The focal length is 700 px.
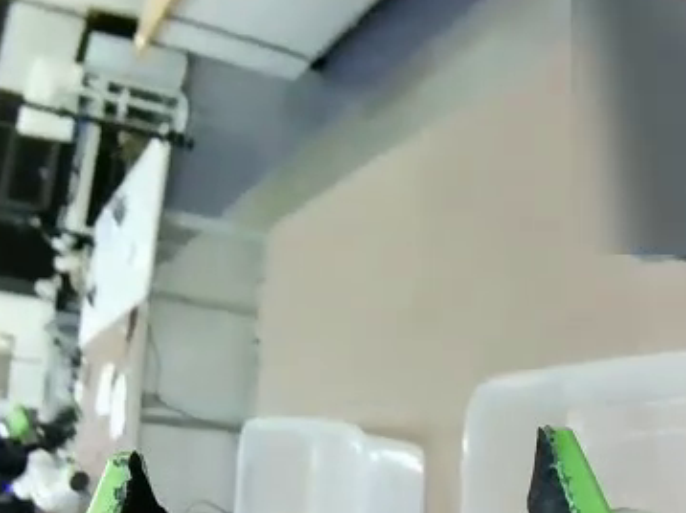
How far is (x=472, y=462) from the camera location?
55.9 cm

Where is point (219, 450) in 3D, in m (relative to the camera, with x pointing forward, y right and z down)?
(2.474, -0.457, 0.717)

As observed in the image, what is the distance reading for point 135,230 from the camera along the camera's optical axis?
2203 millimetres

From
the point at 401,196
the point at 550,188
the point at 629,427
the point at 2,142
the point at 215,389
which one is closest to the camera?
the point at 629,427

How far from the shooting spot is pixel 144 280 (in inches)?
78.51

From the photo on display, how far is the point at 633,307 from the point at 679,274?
0.054m

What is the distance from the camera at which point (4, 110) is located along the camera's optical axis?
522.3 centimetres

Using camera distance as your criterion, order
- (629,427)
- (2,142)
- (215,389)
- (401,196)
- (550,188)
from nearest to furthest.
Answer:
(629,427), (550,188), (401,196), (215,389), (2,142)

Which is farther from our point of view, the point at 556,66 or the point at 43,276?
the point at 43,276

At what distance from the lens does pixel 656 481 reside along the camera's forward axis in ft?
1.660

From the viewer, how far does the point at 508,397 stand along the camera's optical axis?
560 millimetres

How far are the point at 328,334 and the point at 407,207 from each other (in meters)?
0.247

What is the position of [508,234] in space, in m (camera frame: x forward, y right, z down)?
(0.735, 0.178, -0.025)

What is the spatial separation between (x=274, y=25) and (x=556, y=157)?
2.385m

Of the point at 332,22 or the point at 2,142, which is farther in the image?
the point at 2,142

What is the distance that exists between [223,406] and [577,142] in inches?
81.45

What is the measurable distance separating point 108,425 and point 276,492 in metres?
1.247

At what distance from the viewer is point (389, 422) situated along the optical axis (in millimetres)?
861

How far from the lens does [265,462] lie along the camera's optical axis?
3.400 ft

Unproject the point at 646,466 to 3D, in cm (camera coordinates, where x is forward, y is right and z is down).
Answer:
(51.7, 25.1, 17.0)

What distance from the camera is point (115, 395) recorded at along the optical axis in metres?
2.054

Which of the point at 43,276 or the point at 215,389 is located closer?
the point at 215,389

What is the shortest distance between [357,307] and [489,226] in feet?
0.946
